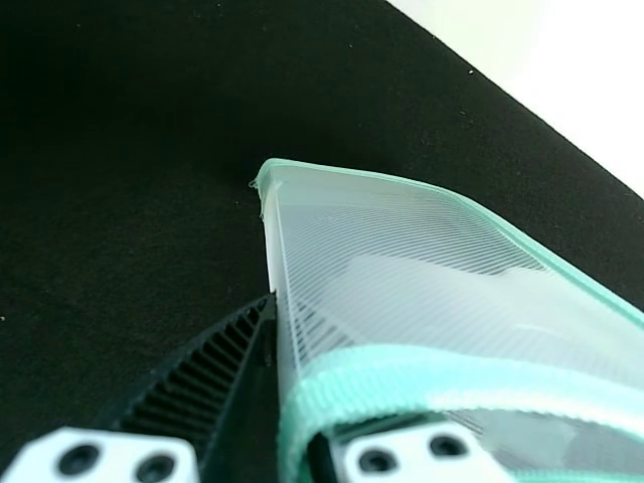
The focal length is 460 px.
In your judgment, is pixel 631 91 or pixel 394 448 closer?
pixel 394 448

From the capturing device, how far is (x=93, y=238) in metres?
0.233

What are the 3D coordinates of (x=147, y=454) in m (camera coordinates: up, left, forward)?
(-0.034, 0.025, 0.071)

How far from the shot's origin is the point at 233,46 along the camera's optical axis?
0.273m

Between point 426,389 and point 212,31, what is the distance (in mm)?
247

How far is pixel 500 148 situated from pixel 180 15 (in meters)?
0.227

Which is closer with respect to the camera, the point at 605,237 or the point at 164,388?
the point at 164,388

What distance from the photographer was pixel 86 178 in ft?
0.774

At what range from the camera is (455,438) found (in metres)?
0.075

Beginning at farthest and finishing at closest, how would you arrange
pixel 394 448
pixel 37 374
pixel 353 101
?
1. pixel 353 101
2. pixel 37 374
3. pixel 394 448

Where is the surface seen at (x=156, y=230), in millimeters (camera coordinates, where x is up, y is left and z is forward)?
(3, 82, 243)

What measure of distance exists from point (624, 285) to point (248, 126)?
0.982 feet

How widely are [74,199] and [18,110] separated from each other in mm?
53

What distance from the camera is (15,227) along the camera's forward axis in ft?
0.731

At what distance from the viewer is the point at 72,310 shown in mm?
225

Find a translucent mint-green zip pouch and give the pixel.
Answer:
(404, 281)

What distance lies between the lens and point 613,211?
35.0 centimetres

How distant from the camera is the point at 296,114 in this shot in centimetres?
27.9
